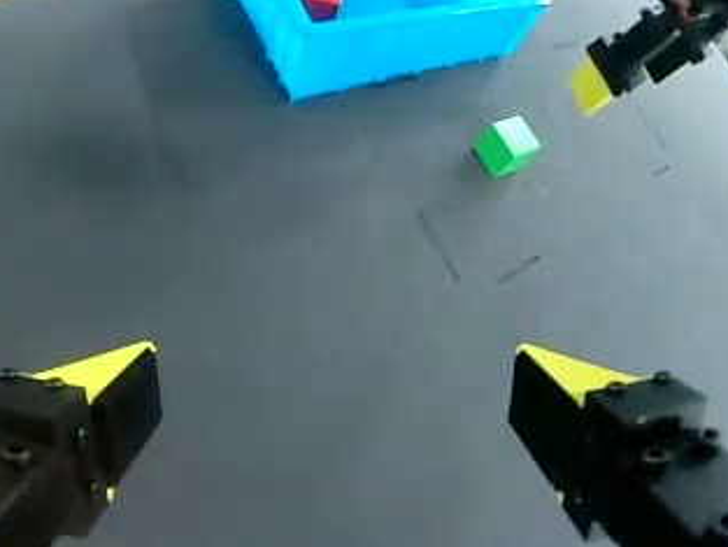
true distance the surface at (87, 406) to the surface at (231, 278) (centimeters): 18.7
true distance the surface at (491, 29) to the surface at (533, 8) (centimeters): 4.0
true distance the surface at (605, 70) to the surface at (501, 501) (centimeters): 23.6
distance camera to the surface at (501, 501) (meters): 0.258
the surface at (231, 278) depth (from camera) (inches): 10.3
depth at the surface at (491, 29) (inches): 13.2
